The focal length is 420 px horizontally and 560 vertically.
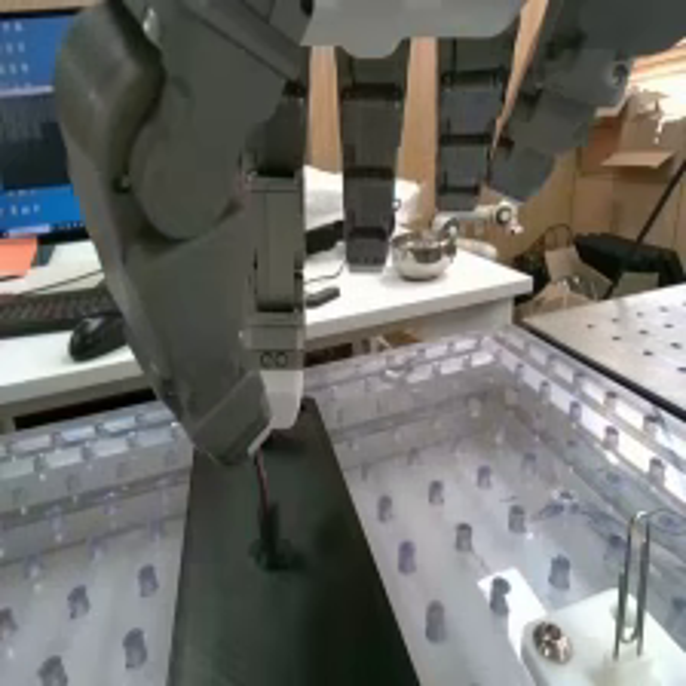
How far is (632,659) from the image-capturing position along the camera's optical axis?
111mm

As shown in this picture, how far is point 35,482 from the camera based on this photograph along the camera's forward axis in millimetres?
225

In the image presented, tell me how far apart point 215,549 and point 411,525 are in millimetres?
79

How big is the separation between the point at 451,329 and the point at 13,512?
58.8 centimetres

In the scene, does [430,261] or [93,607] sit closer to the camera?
[93,607]

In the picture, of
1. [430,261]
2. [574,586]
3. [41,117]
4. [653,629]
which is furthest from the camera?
[41,117]

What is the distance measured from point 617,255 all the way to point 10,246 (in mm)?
2326

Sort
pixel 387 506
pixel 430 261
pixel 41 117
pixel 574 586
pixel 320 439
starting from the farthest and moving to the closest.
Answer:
1. pixel 41 117
2. pixel 430 261
3. pixel 320 439
4. pixel 387 506
5. pixel 574 586

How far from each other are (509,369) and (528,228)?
2.90 metres

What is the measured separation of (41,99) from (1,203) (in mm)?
172

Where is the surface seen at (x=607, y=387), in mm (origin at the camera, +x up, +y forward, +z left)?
(-21, 250, -156)

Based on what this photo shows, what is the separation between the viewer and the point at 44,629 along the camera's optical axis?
0.15 metres

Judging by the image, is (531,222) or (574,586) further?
(531,222)

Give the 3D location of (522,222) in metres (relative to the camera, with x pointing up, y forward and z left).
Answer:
(0.617, 2.864, -1.195)

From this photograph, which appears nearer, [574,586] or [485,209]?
[574,586]

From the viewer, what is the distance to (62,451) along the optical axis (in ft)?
0.81

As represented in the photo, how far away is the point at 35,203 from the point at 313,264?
0.56 metres

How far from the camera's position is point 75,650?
143mm

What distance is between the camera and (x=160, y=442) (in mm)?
248

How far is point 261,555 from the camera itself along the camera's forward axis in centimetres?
15.6

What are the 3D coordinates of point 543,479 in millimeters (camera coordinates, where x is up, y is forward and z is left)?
(-48, 193, -90)

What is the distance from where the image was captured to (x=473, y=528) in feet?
0.56

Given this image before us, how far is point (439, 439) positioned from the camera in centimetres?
22.6
